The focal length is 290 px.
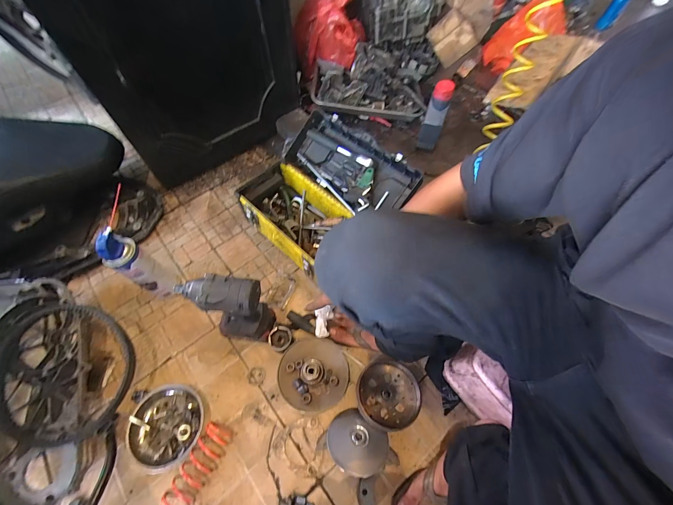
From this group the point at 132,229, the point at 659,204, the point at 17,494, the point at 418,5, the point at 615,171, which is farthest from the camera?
the point at 418,5

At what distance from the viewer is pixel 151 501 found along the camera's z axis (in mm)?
553

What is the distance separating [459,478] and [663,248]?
1.364 feet

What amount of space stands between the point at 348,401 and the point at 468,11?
132.6 centimetres

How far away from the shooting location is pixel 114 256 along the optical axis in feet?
1.86

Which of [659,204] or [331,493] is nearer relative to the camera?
[659,204]

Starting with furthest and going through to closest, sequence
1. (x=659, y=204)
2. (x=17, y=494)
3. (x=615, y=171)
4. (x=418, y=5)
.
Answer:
(x=418, y=5) > (x=17, y=494) > (x=615, y=171) > (x=659, y=204)

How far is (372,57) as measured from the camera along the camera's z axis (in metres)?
0.98

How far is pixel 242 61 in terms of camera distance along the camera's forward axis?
75.8 cm

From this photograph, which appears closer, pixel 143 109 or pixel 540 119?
pixel 540 119

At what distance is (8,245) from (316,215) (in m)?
0.80

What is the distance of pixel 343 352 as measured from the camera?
669mm

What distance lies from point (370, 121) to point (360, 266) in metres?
0.97

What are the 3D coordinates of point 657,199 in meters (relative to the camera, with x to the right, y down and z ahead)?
(0.222, -0.037, 0.201)

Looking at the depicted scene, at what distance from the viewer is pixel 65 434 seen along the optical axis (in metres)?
0.56

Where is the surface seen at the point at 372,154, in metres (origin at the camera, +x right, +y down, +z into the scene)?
(0.093, -0.256, 0.757)

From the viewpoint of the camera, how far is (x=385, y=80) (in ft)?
3.29

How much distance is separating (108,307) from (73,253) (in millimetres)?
181

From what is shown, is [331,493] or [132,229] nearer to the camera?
[331,493]

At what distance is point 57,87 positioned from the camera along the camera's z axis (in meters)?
1.14

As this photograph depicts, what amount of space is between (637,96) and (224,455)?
30.39 inches

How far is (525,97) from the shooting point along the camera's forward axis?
81.5 centimetres

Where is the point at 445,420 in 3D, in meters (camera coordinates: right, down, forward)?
(0.232, 0.358, 0.615)
